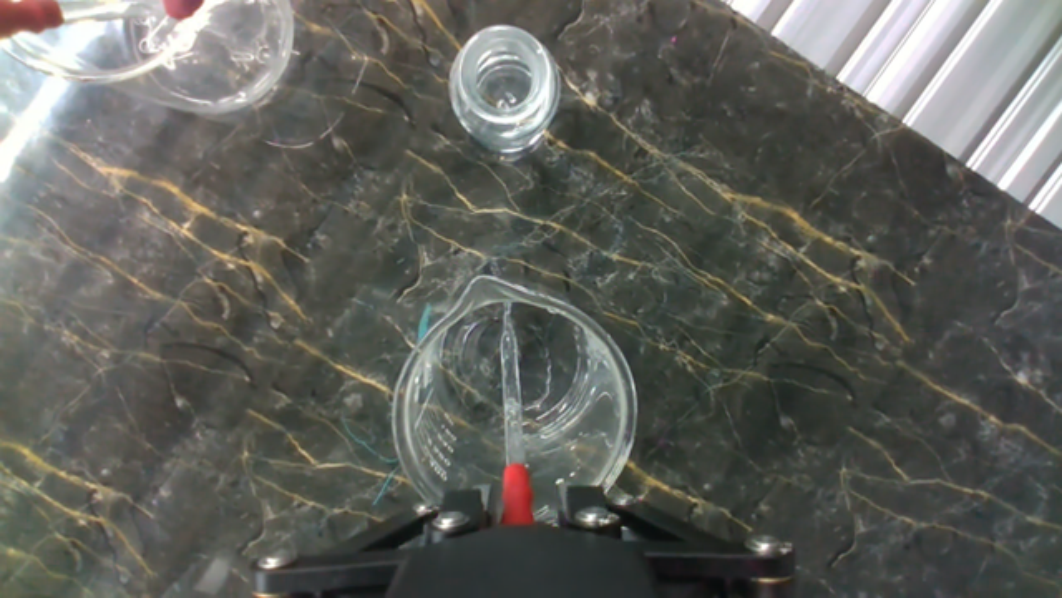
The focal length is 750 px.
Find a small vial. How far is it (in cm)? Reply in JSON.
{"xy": [503, 73], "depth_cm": 33.8}
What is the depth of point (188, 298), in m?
0.36
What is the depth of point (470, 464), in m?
0.37
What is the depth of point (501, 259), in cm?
36.5
